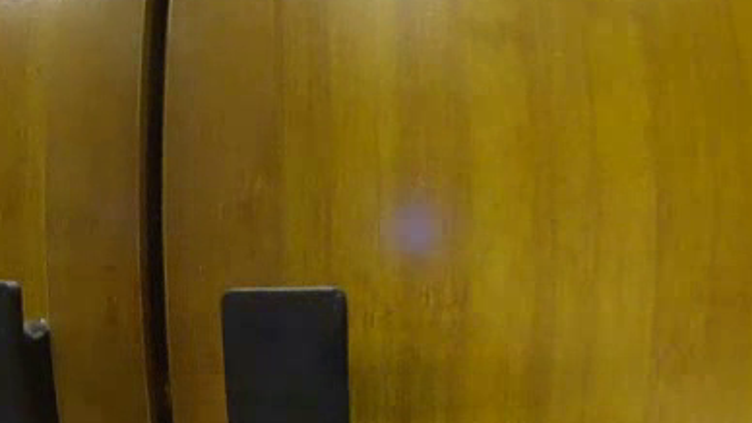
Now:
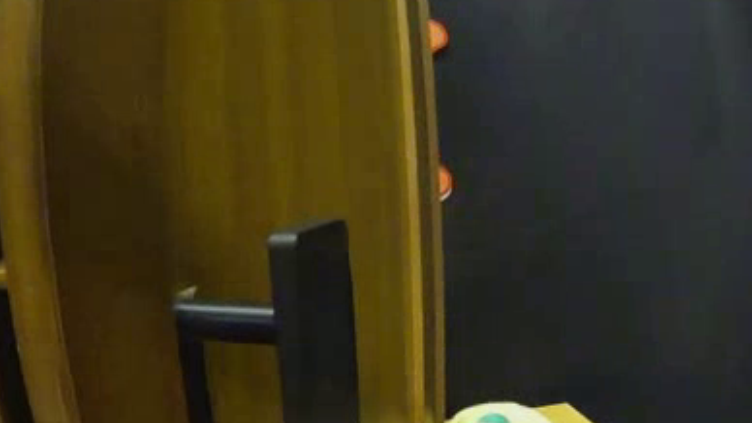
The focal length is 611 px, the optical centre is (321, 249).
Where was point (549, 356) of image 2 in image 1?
out of view
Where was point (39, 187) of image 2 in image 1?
moved
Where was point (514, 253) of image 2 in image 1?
hidden
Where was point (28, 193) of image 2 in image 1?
moved
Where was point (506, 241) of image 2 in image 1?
hidden
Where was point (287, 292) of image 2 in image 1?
moved
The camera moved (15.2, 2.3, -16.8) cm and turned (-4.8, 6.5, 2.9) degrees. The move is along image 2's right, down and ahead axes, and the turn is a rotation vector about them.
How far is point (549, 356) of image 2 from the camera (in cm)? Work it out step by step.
Match in image 1: out of view, so can't triangulate
Depth by eye ≈ 99.4 cm
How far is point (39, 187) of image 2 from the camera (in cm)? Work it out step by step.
Match in image 1: it moved, so can't triangulate
Depth by eye ≈ 11.1 cm
